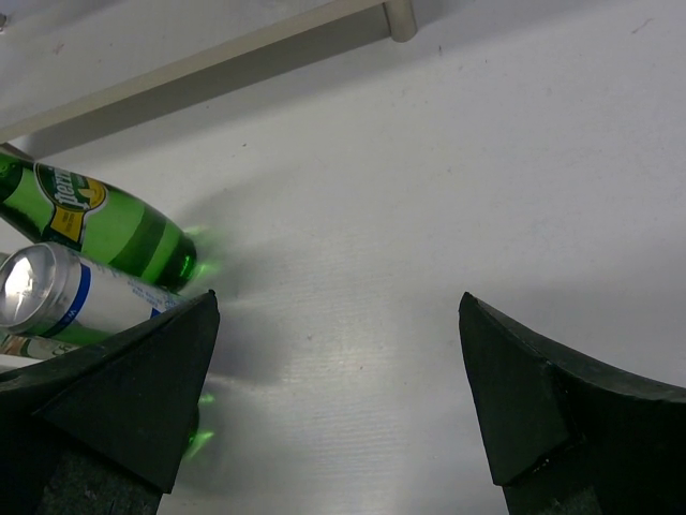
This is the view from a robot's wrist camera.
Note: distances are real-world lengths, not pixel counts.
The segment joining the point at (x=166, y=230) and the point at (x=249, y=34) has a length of 177mm.
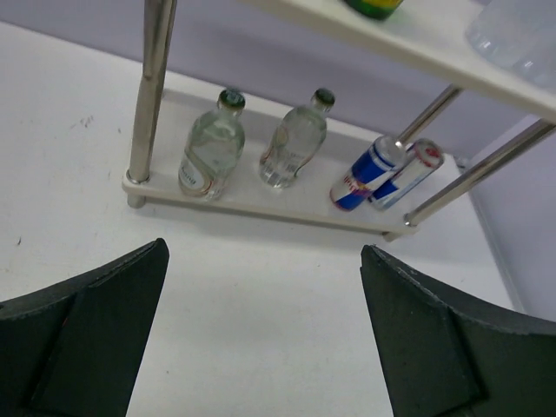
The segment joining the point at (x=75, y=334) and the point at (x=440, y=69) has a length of 345mm.
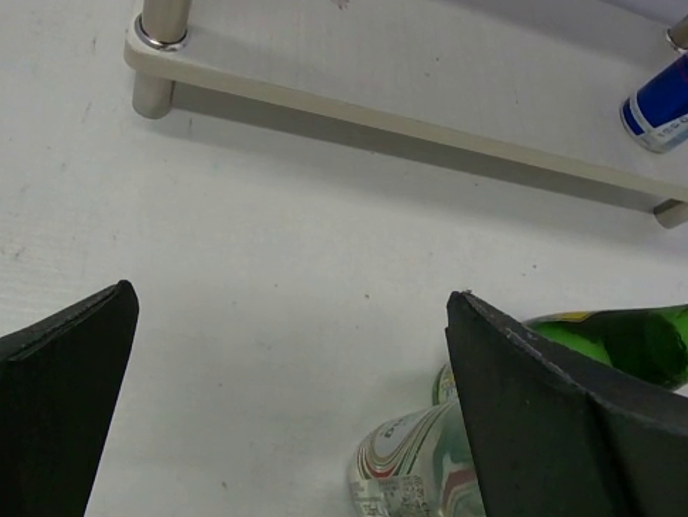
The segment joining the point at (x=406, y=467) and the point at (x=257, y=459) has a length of 88mm.
